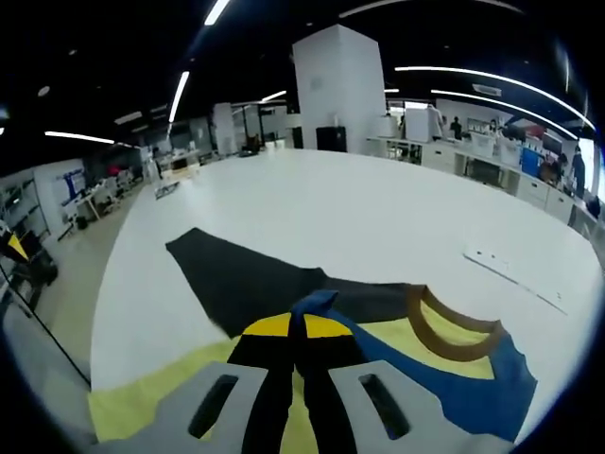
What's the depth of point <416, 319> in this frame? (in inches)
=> 6.8in
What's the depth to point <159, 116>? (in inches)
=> 177.7in
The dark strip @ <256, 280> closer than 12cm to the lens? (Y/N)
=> N
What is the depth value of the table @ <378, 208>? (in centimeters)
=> 42.8cm
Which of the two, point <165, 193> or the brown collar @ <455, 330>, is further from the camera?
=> point <165, 193>
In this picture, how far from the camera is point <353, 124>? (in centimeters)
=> 238.9cm
